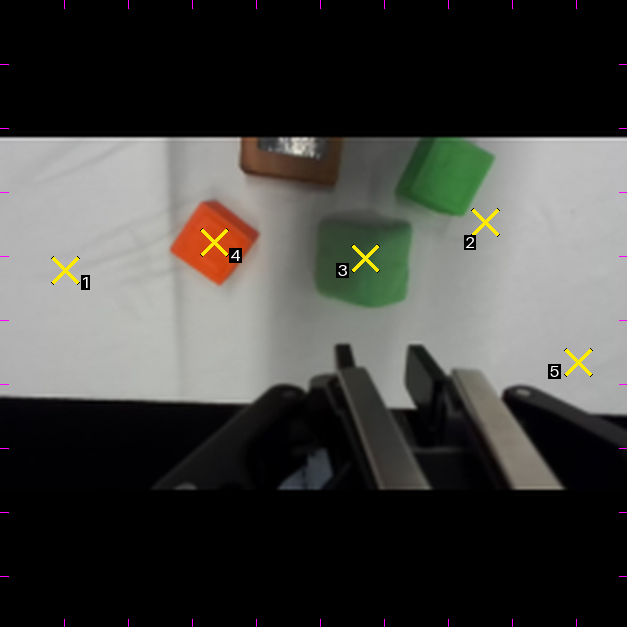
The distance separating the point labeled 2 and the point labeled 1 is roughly 17.6 inches.
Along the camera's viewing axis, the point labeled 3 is 12.8 inches out.
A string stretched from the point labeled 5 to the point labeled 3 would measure 12.3 inches.
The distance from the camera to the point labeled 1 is 14.0 inches.
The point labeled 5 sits 16.5 inches from the camera.
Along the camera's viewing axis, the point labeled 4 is 12.1 inches out.
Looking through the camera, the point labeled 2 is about 14.2 inches away.
